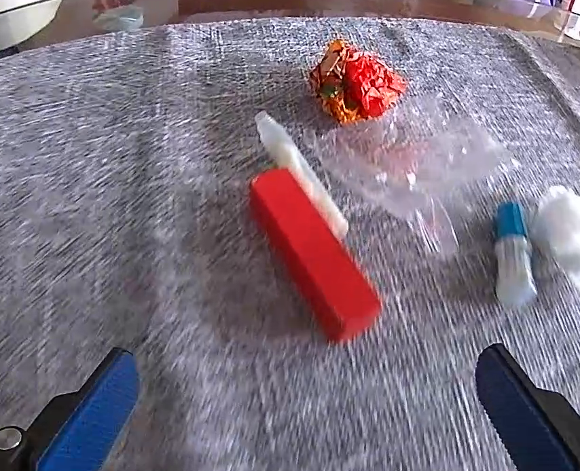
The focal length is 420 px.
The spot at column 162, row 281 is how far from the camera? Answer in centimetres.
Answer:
roughly 17.5 centimetres
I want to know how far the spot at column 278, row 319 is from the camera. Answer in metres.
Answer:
roughly 0.171 metres
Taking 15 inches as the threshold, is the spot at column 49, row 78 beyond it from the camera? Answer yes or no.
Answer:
no
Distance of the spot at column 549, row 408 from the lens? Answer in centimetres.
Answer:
roughly 7.1 centimetres
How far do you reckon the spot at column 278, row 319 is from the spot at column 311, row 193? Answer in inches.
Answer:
roughly 2.4 inches
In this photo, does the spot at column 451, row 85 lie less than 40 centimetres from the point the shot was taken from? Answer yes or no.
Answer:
yes
